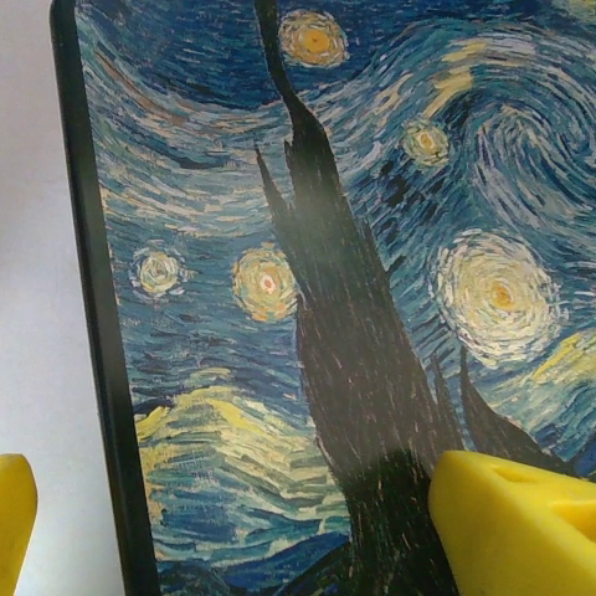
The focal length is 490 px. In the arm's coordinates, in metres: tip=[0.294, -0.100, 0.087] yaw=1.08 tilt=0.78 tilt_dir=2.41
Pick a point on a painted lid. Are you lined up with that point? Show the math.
Painted lid: at (323, 248)
Spot straight below the gripper: (233, 479)
Offset right in the image ≈ 0.018 m
Offset up in the image ≈ 0.046 m
Image right, in the arm's axes = (cos(yaw), sin(yaw)) = (cos(1.08), sin(1.08)) = (0.471, 0.882)
Image up, in the arm's axes = (-sin(yaw), cos(yaw)) = (-0.882, 0.471)
Move = offset right × image right + offset up × image up = 0.018 × (0.471, 0.882) + 0.046 × (-0.882, 0.471) = (-0.032, 0.038) m
New position = tip + move = (0.294, -0.100) + (-0.032, 0.038) = (0.262, -0.062) m
Distance to move = √((-0.032)² + 0.038²) = 0.050 m
Lined up (within 0.02 m)? 0.050 ≥ 0.02, so no
